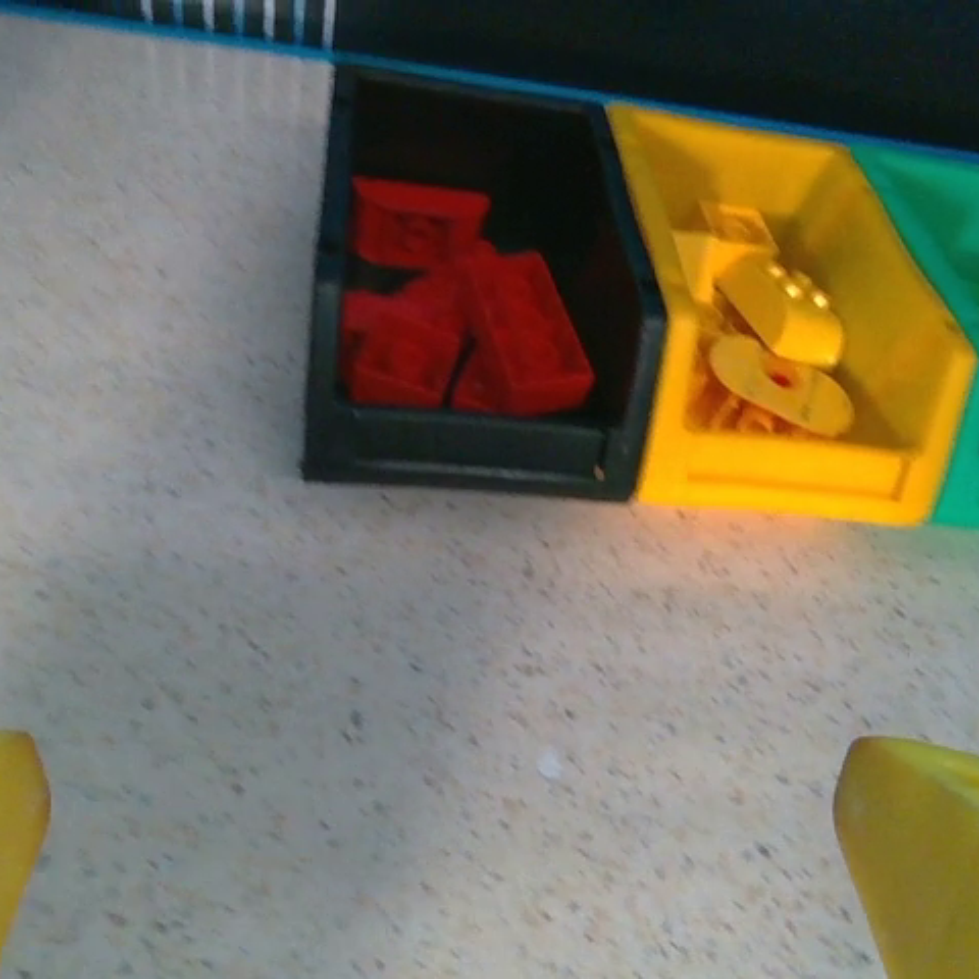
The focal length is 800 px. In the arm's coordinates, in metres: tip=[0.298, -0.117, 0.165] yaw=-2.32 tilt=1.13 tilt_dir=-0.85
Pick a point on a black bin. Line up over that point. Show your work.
Black bin: at (541, 153)
Spot straight below the gripper: (319, 949)
Offset right in the image: about 0.066 m
Offset up in the image: about 0.308 m
Image right, in the arm's axes = (cos(yaw), sin(yaw)) = (cos(-2.32), sin(-2.32)) = (-0.681, -0.732)
Image up, in the arm's axes = (-sin(yaw), cos(yaw)) = (0.732, -0.681)
Move = offset right * image right + offset up * image up = 0.066 * (-0.681, -0.732) + 0.308 * (0.732, -0.681) = (0.181, -0.258) m
New position = tip + move = (0.298, -0.117) + (0.181, -0.258) = (0.479, -0.375) m
Distance to move = sqrt(0.181^2 + (-0.258)^2) = 0.315 m
Lined up to begin with (within 0.02 m)? 0.315 >= 0.02, so no
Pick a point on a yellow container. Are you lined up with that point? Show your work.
Yellow container: at (904, 372)
Spot straight below the gripper: (319, 949)
Offset right in the image: about 0.207 m
Offset up in the image: about 0.197 m
Image right, in the arm's axes = (cos(yaw), sin(yaw)) = (cos(-2.32), sin(-2.32)) = (-0.681, -0.732)
Image up, in the arm's axes = (-sin(yaw), cos(yaw)) = (0.732, -0.681)
Move = offset right * image right + offset up * image up = 0.207 * (-0.681, -0.732) + 0.197 * (0.732, -0.681) = (0.003, -0.286) m
New position = tip + move = (0.298, -0.117) + (0.003, -0.286) = (0.301, -0.403) m
Distance to move = sqrt(0.003^2 + (-0.286)^2) = 0.286 m
Lined up (within 0.02 m)? 0.286 >= 0.02, so no
